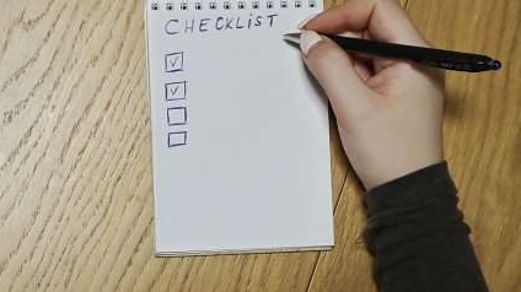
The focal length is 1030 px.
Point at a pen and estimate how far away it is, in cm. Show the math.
Location: (412, 53)
Edge pixels: (284, 36), (500, 65)
Apparent size = sqrt((500 - 284)^2 + (65 - 36)^2) = 218 px
True size: about 12.5 cm
Depth = focal length * true size / apparent size = 1030 * 12.5 / 218 = 59.1 cm
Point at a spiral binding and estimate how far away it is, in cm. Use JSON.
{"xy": [235, 1], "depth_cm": 62.6}
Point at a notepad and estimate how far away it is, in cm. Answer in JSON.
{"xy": [236, 128], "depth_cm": 61.9}
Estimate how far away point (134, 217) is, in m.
0.61
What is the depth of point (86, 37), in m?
0.62
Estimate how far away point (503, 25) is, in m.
0.64
